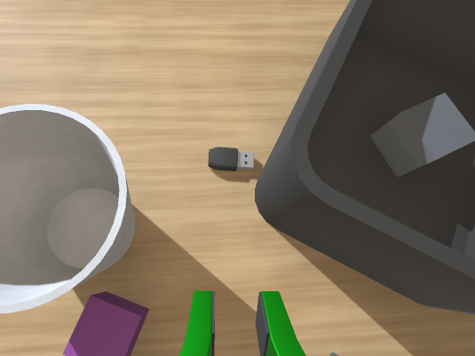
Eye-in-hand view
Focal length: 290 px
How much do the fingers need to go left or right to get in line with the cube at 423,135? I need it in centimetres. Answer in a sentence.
Laterally, the cube at 423,135 lies away from the gripper tips by 13 cm right.
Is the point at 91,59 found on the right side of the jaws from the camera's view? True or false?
false
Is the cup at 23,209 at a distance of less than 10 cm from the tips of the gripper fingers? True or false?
false
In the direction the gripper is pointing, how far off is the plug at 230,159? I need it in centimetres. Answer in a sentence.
Ignoring sideways offset, the plug at 230,159 is ahead of the fingertips along the gripper's axis by 11 cm.
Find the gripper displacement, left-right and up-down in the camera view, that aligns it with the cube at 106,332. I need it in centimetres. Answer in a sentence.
In the wrist camera view, aligning the jaws with the cube at 106,332 takes a move of 7 cm left and 4 cm down.
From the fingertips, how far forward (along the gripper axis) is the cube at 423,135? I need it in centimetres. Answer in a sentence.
Along where the gripper points, the separation between its tips and the cube at 423,135 is 9 cm.
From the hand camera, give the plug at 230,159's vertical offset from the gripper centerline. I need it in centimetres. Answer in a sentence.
In the gripper's frame, the plug at 230,159's up/down displacement from the approach line is 2 cm up.
